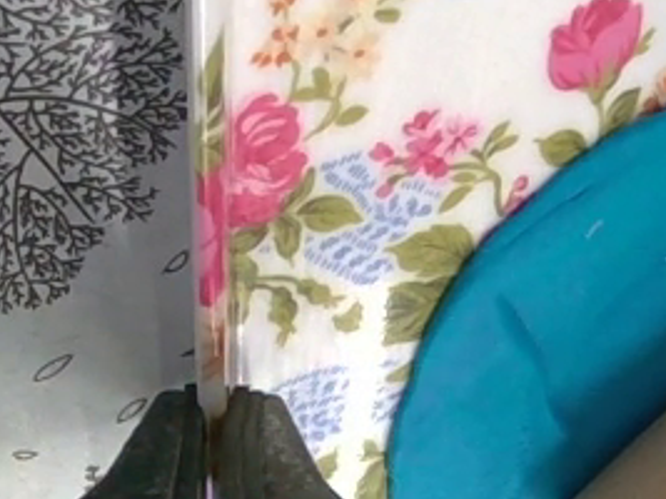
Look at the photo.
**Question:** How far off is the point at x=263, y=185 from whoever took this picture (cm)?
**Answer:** 13.5 cm.

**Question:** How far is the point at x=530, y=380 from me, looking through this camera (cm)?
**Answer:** 18.1 cm.

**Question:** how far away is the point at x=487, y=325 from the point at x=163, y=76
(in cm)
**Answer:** 6.9 cm.

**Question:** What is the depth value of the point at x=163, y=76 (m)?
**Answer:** 0.124 m.

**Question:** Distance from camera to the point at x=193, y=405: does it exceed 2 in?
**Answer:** Yes.

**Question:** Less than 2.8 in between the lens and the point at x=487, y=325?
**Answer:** No.

